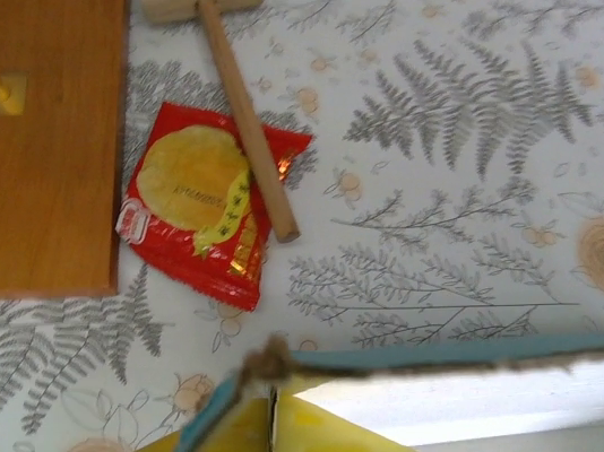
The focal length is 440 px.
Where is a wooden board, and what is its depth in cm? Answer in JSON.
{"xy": [8, 198], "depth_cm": 20.8}
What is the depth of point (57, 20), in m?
0.241
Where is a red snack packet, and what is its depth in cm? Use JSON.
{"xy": [195, 219], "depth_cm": 20.6}
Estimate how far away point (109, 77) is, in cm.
23.3
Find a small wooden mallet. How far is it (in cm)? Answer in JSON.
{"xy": [205, 6], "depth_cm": 25.1}
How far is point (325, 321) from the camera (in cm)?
22.1
